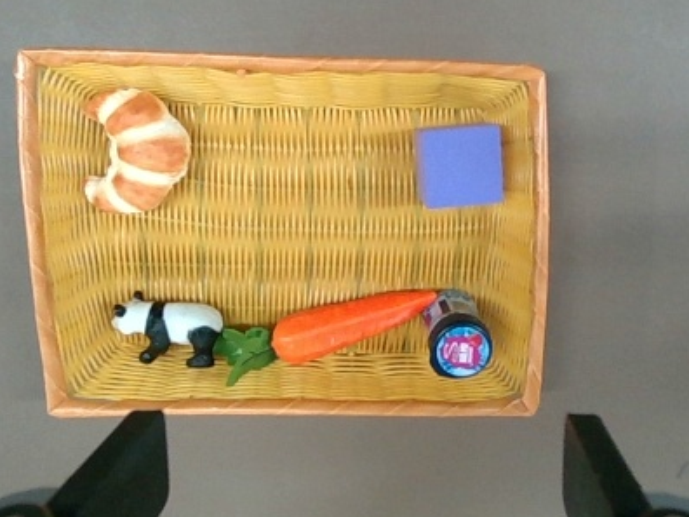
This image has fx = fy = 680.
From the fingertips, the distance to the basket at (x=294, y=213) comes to 42.6 cm.
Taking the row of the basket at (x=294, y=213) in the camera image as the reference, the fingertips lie below it.
